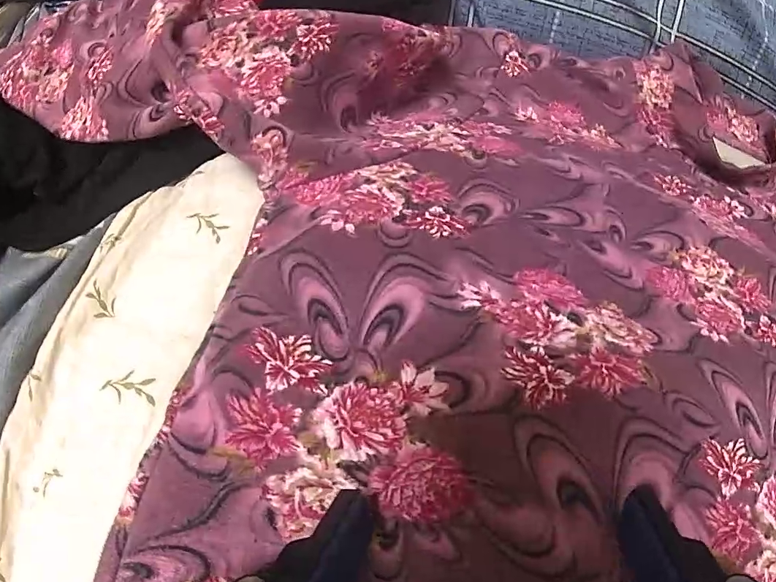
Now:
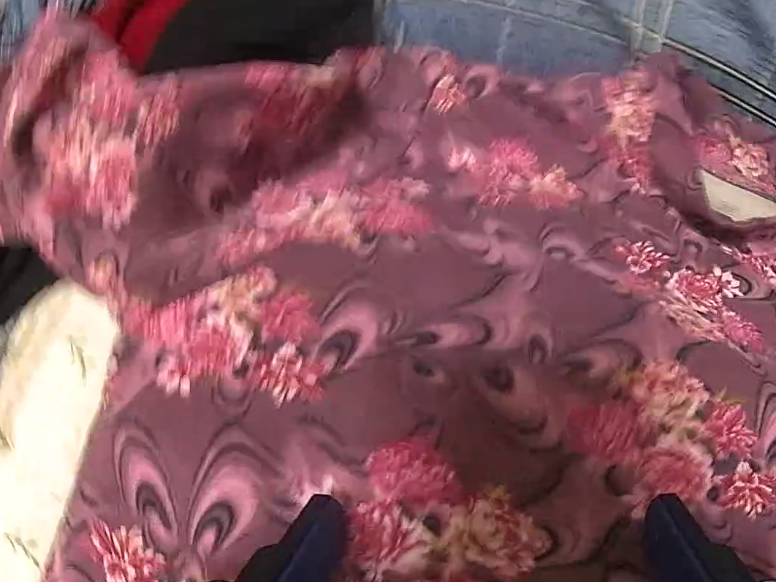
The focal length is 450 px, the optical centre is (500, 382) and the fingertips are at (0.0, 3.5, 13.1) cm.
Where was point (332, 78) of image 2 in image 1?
[437, 39]
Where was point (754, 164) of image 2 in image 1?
[747, 132]
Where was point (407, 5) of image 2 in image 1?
out of view
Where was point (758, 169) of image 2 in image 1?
[750, 136]
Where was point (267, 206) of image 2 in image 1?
[384, 129]
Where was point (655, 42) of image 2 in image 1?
[670, 35]
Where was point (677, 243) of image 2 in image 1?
[695, 180]
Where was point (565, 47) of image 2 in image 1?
[602, 36]
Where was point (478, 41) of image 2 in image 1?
[533, 27]
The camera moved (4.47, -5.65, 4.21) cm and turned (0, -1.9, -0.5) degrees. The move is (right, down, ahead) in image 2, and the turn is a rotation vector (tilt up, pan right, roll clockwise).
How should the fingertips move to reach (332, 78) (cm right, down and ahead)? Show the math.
Same point in image 1: (437, 39)
Lens distortion: too large to triangulate
Depth ≈ 15.9 cm
Right of the camera ≈ -7.7 cm
Down from the camera ≈ -13.8 cm
From the fingertips = (right, down, depth) - fingertips = (-7.7, -13.8, 15.9) - (0.0, 3.5, 13.1) = (-7.7, -17.3, 2.8) cm
Between the fingers? no
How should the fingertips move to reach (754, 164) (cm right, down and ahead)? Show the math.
Same point in image 1: (747, 132)
Lens distortion: too large to triangulate
Depth ≈ 19.5 cm
Right of the camera ≈ 13.8 cm
Down from the camera ≈ -11.9 cm
From the fingertips = (right, down, depth) - fingertips = (13.8, -11.9, 19.5) - (0.0, 3.5, 13.1) = (13.8, -15.4, 6.4) cm
Between the fingers? no
